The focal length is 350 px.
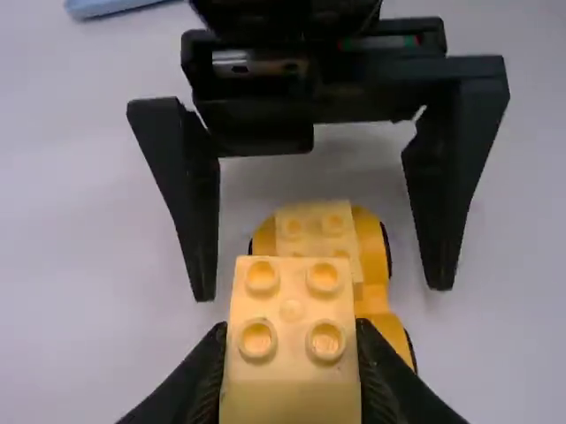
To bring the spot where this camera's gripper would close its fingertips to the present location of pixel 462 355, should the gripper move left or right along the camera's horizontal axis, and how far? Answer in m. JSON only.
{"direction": "right", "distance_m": 0.071}

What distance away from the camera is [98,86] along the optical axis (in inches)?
12.00

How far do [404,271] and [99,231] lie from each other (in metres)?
0.178

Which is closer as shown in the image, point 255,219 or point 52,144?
point 255,219

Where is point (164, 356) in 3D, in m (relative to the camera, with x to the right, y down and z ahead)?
(-0.059, 0.066, 0.161)

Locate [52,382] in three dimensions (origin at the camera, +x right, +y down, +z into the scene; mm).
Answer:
(-113, 80, 162)

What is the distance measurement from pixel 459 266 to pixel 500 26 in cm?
21.5

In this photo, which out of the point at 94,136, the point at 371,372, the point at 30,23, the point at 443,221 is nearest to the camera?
the point at 371,372

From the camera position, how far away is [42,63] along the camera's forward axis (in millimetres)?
347

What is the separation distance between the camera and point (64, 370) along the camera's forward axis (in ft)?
0.540

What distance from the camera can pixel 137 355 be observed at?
0.163 m

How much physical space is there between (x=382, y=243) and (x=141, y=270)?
131 mm

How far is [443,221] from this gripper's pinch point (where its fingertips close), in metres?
0.077

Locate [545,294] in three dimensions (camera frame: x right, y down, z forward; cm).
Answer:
(11.3, 3.5, 15.1)

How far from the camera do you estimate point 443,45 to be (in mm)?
126

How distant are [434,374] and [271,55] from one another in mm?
143

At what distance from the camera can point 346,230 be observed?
134 millimetres

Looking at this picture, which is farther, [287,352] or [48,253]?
[48,253]

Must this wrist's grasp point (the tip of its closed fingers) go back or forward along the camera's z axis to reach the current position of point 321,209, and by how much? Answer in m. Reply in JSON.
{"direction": "forward", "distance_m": 0.045}

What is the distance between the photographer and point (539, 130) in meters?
0.203

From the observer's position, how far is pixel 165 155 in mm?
126

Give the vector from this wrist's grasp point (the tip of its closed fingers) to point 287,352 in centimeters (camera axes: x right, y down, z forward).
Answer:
(-0.1, -0.2, -1.4)

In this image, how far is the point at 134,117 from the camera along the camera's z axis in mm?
123

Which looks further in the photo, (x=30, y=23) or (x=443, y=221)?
(x=30, y=23)

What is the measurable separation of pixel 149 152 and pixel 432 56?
109 mm

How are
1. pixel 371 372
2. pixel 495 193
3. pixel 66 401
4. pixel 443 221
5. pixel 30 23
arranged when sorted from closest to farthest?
pixel 371 372
pixel 443 221
pixel 66 401
pixel 495 193
pixel 30 23

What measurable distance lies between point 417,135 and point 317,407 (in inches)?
4.96
